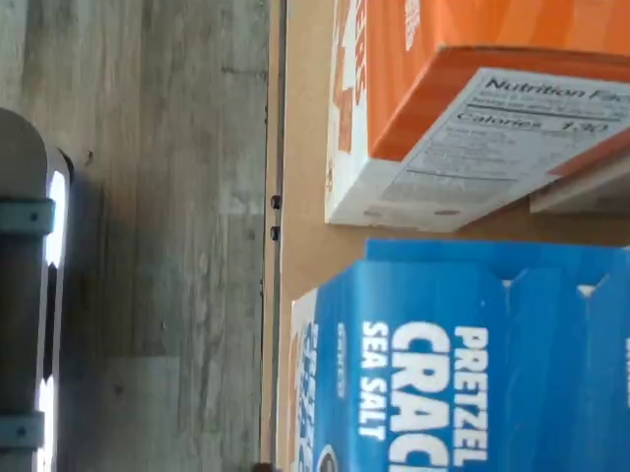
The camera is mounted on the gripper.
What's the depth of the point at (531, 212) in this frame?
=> 33.9 cm
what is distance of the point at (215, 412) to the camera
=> 99.8 cm
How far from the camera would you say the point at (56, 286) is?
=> 73.4 cm
